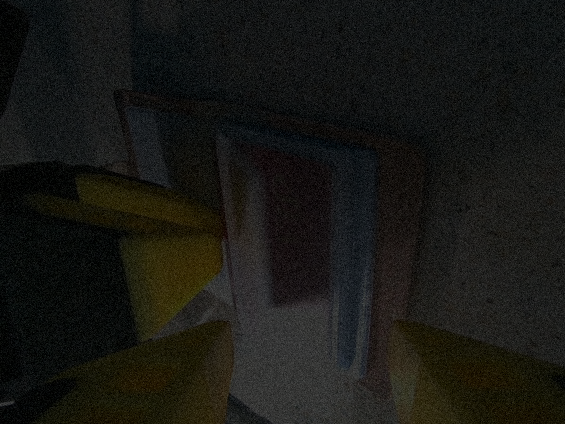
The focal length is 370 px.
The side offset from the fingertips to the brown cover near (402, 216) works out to 1 inch right.
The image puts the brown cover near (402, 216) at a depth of 4 inches.
